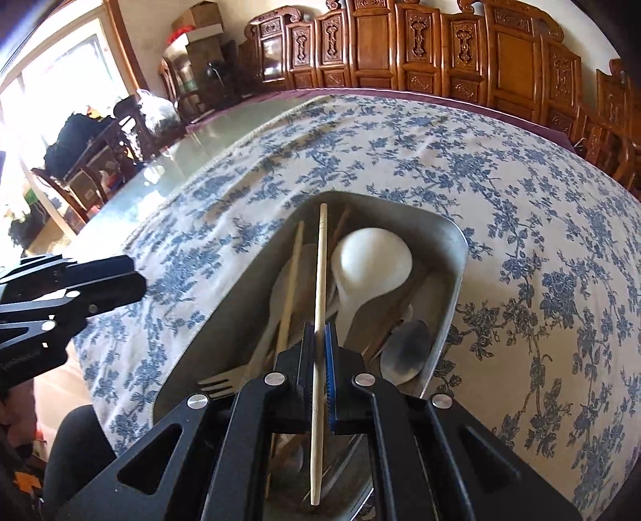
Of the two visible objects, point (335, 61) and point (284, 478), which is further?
point (335, 61)

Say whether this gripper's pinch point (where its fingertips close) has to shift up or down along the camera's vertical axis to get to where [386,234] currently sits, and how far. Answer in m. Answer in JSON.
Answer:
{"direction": "up", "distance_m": 0.061}

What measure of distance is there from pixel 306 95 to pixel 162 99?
1156 mm

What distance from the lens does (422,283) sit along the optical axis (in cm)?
17.9

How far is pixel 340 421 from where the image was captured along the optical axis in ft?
0.22

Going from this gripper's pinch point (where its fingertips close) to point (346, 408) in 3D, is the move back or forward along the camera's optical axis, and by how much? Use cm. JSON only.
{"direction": "back", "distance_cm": 6.0}

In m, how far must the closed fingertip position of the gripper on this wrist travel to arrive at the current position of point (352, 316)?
0.03

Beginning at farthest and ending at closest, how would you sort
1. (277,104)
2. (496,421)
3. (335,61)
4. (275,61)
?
(275,61)
(335,61)
(277,104)
(496,421)

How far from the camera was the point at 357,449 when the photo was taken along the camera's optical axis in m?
0.12

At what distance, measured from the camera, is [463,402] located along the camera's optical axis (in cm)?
12.3

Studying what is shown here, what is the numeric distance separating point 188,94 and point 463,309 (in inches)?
73.12

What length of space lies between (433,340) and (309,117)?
1.647 feet

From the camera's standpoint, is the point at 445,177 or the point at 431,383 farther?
the point at 445,177

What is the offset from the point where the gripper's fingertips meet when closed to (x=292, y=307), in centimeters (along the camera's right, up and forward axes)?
(-1.8, 1.3, 2.8)

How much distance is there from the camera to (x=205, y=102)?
127.2cm

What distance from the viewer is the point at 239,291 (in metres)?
0.15

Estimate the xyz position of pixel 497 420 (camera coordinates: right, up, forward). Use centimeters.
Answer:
(11.8, -9.9, 10.7)

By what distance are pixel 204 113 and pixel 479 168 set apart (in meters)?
1.70

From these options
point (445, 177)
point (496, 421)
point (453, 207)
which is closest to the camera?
point (496, 421)

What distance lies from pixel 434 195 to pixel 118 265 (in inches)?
11.71

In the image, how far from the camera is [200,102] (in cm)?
125.3

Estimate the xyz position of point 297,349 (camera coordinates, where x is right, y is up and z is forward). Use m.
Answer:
(-0.009, -0.033, 0.100)

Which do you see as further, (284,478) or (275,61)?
(275,61)

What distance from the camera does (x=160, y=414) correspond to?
0.337ft

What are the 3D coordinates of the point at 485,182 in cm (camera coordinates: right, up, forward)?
(20.7, 10.9, 24.2)

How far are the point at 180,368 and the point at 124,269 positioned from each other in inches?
3.12

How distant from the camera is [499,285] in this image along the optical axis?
0.541ft
